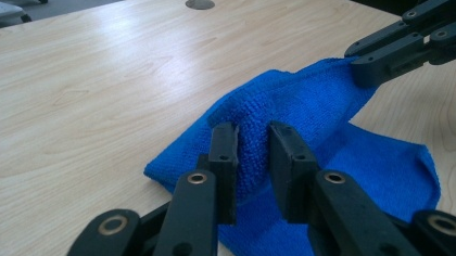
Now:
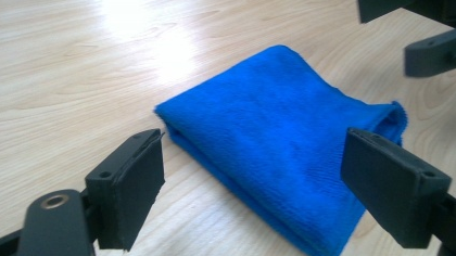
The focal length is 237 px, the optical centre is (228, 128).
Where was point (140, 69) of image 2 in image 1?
[135, 115]
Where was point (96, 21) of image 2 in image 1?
[87, 61]
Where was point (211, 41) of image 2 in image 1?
[210, 74]
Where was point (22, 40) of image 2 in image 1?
[7, 91]
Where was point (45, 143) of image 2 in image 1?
[28, 220]
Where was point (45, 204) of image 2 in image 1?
on the gripper
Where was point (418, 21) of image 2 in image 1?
hidden
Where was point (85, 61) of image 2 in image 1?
[75, 110]
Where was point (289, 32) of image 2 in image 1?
[292, 56]
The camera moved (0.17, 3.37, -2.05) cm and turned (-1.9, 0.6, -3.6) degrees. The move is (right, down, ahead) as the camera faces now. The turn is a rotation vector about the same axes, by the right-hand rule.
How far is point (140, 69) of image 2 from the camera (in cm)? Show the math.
Match in image 1: (135, 115)
Lens distortion: small
Without the rotation = (135, 115) rotated by (1.9, -0.6, 3.6) degrees = (133, 101)
Disparity in y = 101 - 69 = 32 px
Pixels from centre = 101 - 128 = -27 px
Depth = (focal length * move down - pixels from centre * move ahead) / disparity = (237 * 3.37 - (-27) * (-2.05)) / 32 = (798.69 - 55.35) / 32 = 743.34 / 32 = 23.2 cm
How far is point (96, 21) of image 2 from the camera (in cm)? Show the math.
Match in image 1: (87, 61)
Lens distortion: small
Without the rotation = (87, 61) rotated by (1.9, -0.6, 3.6) degrees = (87, 43)
Disparity in y = 43 - 21 = 22 px
Pixels from centre = 43 - 128 = -85 px
Depth = (focal length * move down - pixels from centre * move ahead) / disparity = (237 * 3.37 - (-85) * (-2.05)) / 22 = (798.69 - 174.25) / 22 = 624.44 / 22 = 28.4 cm
